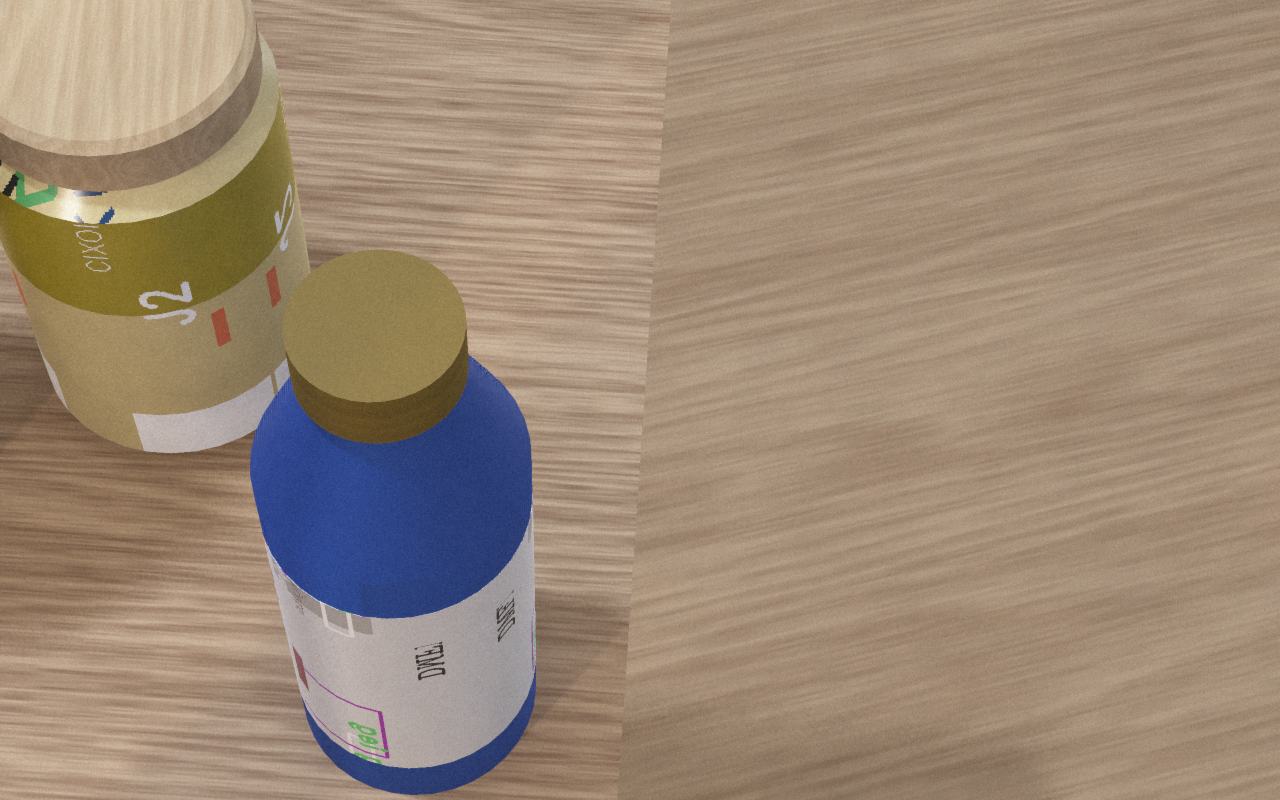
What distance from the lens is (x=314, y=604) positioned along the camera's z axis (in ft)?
1.32

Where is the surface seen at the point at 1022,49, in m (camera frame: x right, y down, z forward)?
(0.267, -0.244, 1.553)

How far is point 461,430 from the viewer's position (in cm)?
37.8

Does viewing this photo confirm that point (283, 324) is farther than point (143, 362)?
No

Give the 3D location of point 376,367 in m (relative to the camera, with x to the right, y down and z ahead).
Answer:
(-0.043, -0.005, 0.360)

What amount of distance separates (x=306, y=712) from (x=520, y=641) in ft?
0.20

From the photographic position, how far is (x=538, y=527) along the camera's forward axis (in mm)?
506

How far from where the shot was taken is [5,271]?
538 millimetres

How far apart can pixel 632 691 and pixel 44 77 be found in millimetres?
901

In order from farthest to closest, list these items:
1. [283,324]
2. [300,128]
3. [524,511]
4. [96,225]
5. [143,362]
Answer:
1. [300,128]
2. [143,362]
3. [96,225]
4. [524,511]
5. [283,324]

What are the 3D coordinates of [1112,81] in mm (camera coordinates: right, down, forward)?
(327, -220, 1541)

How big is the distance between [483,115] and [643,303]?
70 mm

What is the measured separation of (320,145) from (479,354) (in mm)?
75

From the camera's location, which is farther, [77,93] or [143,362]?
[143,362]

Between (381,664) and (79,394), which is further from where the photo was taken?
(79,394)

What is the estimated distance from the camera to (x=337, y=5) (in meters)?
0.59

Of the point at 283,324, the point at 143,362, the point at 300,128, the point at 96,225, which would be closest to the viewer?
the point at 283,324

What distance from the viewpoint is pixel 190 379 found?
1.582ft

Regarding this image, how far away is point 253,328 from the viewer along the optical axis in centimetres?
48.0

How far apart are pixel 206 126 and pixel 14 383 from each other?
0.13 m

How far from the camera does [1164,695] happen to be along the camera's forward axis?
129.8 centimetres

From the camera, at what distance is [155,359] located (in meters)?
0.47

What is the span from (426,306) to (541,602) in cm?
14.4
